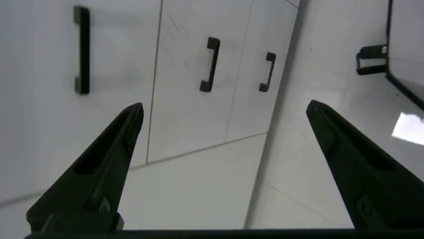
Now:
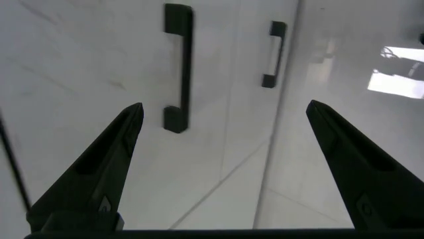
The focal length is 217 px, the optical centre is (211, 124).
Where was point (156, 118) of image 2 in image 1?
[197, 85]
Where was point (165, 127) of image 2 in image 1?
[200, 90]
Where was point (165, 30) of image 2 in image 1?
[206, 47]
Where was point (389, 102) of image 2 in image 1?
[352, 116]
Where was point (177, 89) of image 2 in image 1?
[208, 74]
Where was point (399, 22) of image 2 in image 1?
[356, 62]
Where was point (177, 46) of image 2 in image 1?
[211, 55]
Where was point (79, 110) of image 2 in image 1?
[173, 71]
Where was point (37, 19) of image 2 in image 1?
[170, 38]
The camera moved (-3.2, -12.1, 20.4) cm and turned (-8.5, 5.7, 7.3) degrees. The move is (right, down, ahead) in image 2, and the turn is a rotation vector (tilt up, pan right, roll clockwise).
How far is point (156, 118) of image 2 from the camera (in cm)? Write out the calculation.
Match in image 1: (197, 85)
Lens distortion: small
Corrected for the turn = (197, 85) rotated by (8.5, -5.7, -7.3) degrees = (167, 54)
Shift in y = 54 − 118 = -64 px
Pixels from centre = 54 − 124 = -70 px
Depth = (focal length × move down − pixels from centre × move ahead) ÷ shift = (217 × (-12.1) − (-70) × 20.4) ÷ (-64) = (-2625.7 − (-1428)) ÷ (-64) = -1197.7 ÷ (-64) = 18.7 cm
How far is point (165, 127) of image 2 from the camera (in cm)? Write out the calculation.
Match in image 1: (200, 90)
Lens distortion: small
Corrected for the turn = (200, 90) rotated by (8.5, -5.7, -7.3) degrees = (171, 59)
Shift in y = 59 − 127 = -68 px
Pixels from centre = 59 − 124 = -65 px
Depth = (focal length × move down − pixels from centre × move ahead) ÷ shift = (217 × (-12.1) − (-65) × 20.4) ÷ (-68) = (-2625.7 − (-1326)) ÷ (-68) = -1299.7 ÷ (-68) = 19.1 cm
